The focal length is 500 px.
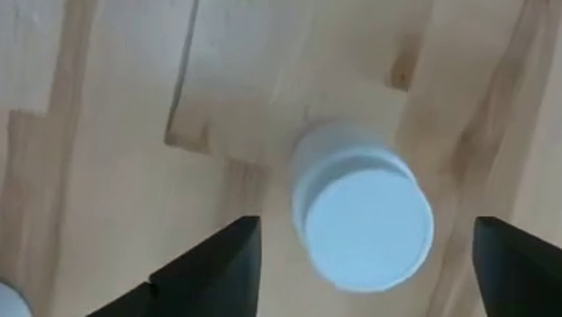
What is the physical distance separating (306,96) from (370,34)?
0.113 ft

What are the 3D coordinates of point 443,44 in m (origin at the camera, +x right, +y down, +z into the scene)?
(0.064, -0.045, 0.189)

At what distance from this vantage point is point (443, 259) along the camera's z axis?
8.19 inches

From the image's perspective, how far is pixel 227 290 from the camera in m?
0.079

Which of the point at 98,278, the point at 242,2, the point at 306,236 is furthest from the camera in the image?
the point at 98,278

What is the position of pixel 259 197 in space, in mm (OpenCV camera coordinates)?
(-8, 16, 202)

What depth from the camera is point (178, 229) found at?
205 mm

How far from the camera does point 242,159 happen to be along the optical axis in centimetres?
19.9

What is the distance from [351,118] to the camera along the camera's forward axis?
0.640 feet

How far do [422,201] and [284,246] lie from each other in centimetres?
8.7

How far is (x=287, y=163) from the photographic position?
0.653ft

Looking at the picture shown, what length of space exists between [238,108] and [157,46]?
0.037 metres

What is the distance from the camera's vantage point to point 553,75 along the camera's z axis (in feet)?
0.626

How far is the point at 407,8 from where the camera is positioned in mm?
186

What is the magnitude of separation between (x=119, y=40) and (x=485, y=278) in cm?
15.3

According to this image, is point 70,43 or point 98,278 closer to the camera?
point 70,43

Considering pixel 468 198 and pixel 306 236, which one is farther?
pixel 468 198

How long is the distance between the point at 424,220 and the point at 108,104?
4.98 inches

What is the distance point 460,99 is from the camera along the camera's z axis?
0.634 ft

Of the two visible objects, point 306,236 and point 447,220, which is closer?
point 306,236

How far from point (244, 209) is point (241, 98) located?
45 mm

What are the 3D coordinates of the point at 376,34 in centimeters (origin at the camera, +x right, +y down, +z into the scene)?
(3.7, -4.8, 18.8)

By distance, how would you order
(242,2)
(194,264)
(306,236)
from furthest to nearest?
(242,2) > (306,236) > (194,264)
